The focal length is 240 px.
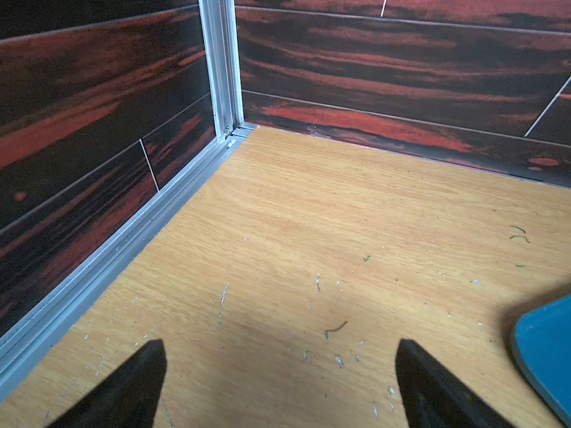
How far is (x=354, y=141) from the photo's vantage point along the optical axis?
1.382 ft

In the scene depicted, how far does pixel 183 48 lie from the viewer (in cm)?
33.8

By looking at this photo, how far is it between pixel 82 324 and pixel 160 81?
278 mm

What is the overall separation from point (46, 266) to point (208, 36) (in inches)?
13.69

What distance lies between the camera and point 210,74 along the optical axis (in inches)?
15.28

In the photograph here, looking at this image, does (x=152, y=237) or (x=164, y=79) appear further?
(x=164, y=79)

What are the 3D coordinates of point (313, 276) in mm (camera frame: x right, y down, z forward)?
(26, 55, 225)

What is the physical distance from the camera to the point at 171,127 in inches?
13.61

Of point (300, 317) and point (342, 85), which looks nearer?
point (300, 317)

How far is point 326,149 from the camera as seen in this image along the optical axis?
393 mm

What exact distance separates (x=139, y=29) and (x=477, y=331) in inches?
17.15

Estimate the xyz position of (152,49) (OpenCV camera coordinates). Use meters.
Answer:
(-0.165, -0.190, 0.292)

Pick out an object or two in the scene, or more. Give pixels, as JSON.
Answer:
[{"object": "empty blue tray", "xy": [570, 351]}]

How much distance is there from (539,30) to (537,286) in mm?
267

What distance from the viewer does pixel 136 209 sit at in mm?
318

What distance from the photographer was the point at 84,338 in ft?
0.587

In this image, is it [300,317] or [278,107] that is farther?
[278,107]

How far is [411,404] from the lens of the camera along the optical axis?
3.30 inches
